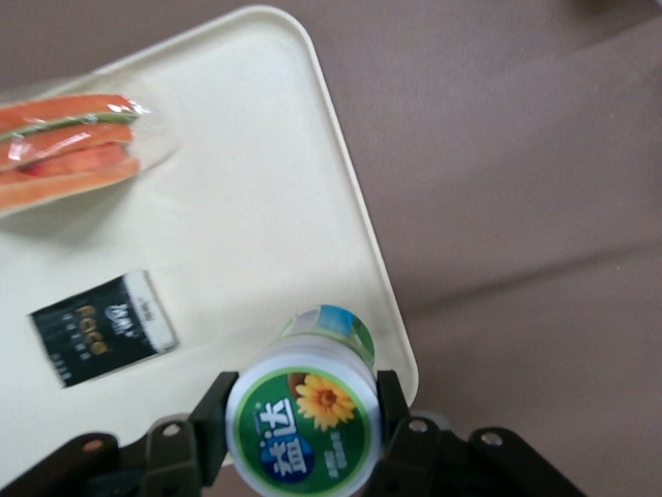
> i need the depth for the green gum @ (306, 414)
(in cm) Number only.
12.8
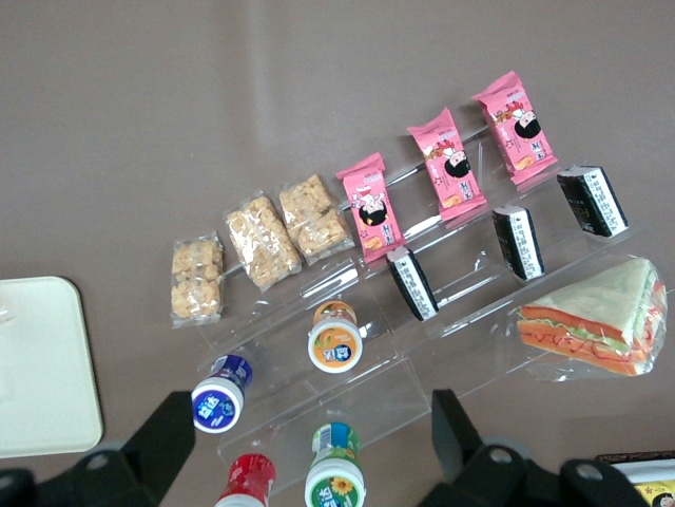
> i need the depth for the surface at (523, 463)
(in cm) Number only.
9.4
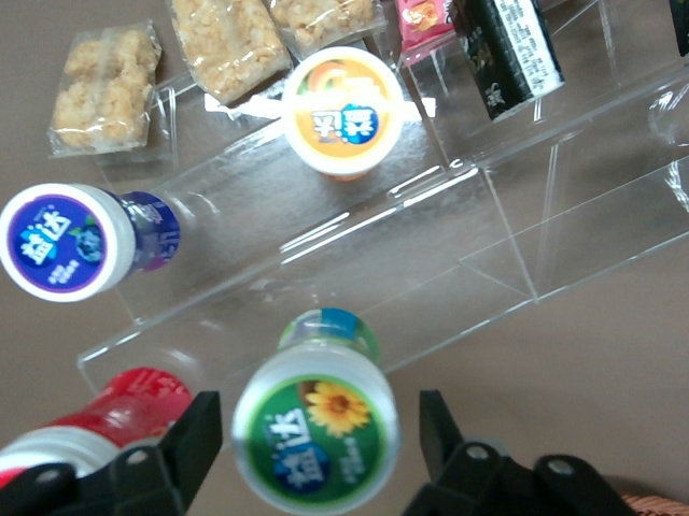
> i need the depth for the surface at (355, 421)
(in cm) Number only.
13.1
